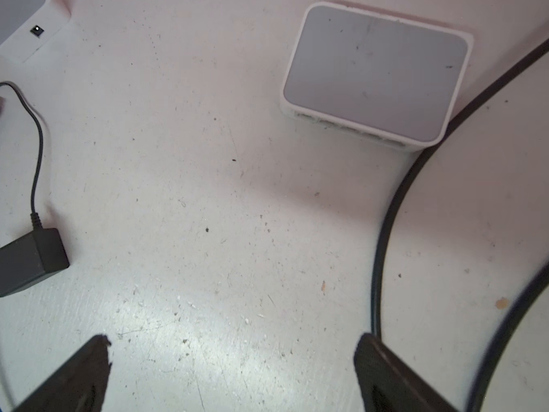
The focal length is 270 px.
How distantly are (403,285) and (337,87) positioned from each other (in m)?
0.133

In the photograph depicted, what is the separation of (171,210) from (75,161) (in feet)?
0.317

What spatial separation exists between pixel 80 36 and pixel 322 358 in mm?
314

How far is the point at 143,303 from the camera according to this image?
20.6 centimetres

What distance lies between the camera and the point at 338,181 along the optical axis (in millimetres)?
206

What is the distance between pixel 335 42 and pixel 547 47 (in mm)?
125

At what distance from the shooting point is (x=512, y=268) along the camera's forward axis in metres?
0.205

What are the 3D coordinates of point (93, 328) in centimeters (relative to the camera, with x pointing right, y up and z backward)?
(-15.1, -9.6, -20.7)

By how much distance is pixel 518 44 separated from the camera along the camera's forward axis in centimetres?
20.6

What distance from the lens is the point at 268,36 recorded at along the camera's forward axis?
0.206m

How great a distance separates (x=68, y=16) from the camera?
0.676 ft

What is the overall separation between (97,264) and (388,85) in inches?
9.79

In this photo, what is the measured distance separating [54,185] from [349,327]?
0.260m

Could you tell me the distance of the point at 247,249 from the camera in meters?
0.206

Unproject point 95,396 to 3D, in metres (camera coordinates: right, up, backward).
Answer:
(-0.056, -0.056, -0.078)

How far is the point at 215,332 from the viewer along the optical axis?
0.676ft

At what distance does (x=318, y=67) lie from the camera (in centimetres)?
18.4

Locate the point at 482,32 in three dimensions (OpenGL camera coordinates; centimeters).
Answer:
(13.6, 11.0, -20.6)
